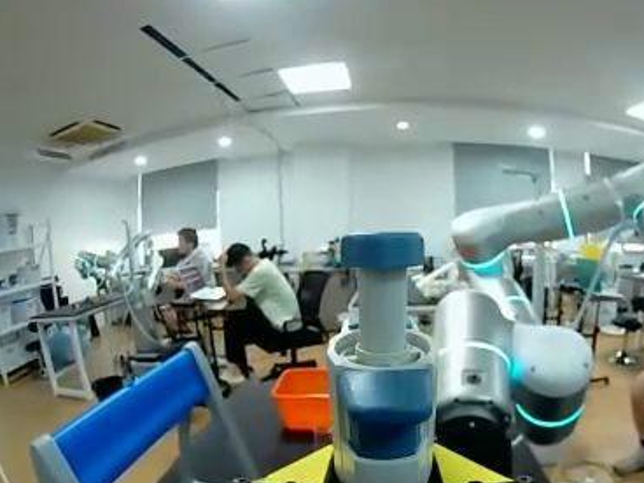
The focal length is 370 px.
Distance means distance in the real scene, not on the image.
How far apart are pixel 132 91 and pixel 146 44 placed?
863 millimetres

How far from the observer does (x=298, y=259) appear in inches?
221.10

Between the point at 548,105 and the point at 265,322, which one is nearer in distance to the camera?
the point at 265,322

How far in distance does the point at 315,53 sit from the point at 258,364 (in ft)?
8.969

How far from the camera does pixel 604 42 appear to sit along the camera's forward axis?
1.899 metres

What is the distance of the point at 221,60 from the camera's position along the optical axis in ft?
8.831

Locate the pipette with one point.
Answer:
(380, 431)

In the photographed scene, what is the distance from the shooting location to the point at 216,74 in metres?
2.941

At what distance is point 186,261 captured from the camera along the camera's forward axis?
9.817 ft

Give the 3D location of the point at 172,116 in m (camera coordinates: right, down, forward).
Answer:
(-1.693, -1.446, 3.784)

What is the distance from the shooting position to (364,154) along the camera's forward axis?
5545 mm

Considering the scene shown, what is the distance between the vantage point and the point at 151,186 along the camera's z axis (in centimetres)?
617.6

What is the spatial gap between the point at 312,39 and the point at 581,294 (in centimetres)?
275.6

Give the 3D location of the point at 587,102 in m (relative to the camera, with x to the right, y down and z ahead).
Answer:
(2.790, -1.716, 3.153)

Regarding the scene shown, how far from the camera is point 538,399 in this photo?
349mm

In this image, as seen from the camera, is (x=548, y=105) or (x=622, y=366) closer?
(x=622, y=366)

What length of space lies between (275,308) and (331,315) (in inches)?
63.34

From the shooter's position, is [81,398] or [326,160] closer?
[81,398]
